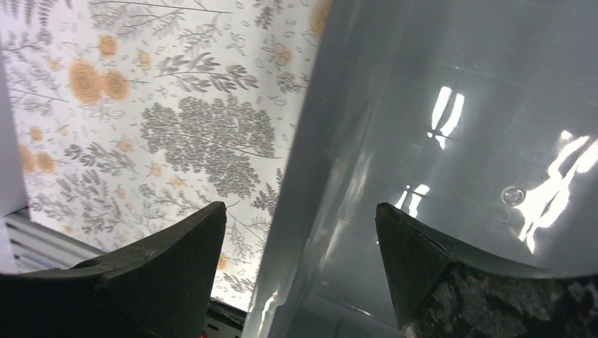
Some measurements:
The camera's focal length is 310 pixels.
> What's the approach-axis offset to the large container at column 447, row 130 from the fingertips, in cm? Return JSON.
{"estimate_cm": 10.0}
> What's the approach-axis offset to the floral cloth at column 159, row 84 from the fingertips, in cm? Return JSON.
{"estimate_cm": 18.2}
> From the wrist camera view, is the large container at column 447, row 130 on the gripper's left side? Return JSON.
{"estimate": false}
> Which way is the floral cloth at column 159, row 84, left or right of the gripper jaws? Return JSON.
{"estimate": "left"}
